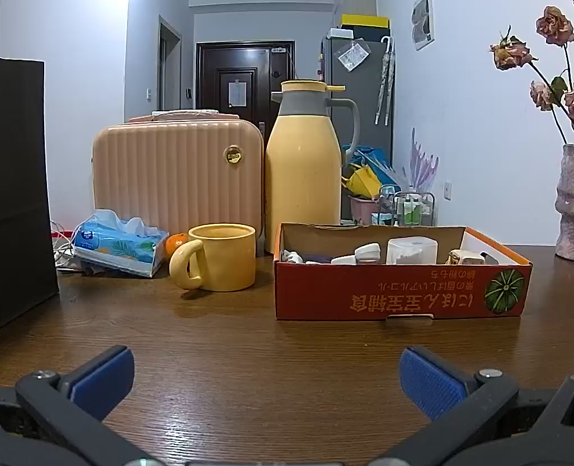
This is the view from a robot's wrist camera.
### Work out how far the point at 357,115 is from the camera's viewpoint. (Unit: centimeters) No need to be exact. Answer in JSON.
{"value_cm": 74}

### dist the counter at 247,348 to the red cardboard box at 399,290 (centimeters)? No need to be exact. Answer in JSON.
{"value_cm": 18}

### How far off is the counter at 247,348 from whoever took this picture (centimeters)? No need to be exact. Answer in JSON.
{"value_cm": 41}

### the camera and the red cardboard box at 399,290 more than 70 centimeters apart? Answer in JSON.
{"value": false}

### How far off is the point at 167,57 from whoever took this picture (centimeters)? No need to be exact. Answer in JSON.
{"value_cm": 400}

### What distance is there between the point at 427,330 and the point at 498,95 (centimeters)? No need to be exact. Answer in JSON.
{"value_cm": 142}

### What distance separates the point at 427,330 from the camera (centimeters)? No need to be exact. Answer in JSON.
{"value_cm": 45}

